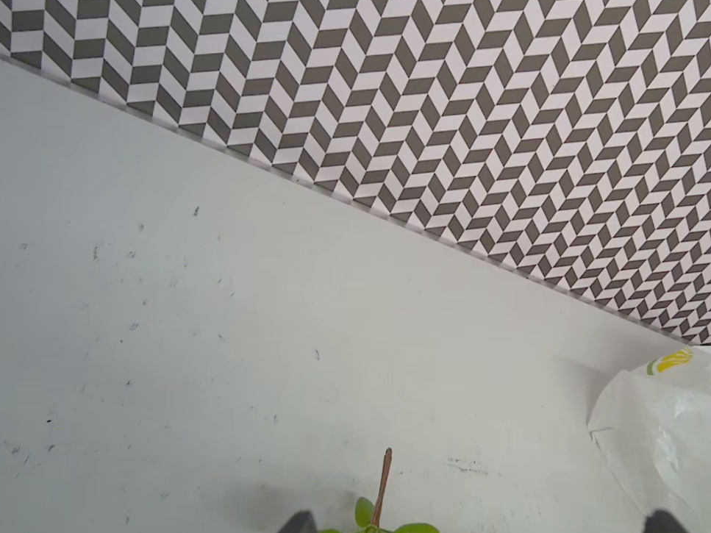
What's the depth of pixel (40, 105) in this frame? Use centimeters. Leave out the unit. 52.3
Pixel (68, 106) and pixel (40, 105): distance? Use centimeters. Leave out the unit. 2.1
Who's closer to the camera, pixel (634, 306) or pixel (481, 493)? pixel (481, 493)
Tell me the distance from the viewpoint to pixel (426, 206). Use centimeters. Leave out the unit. 61.4
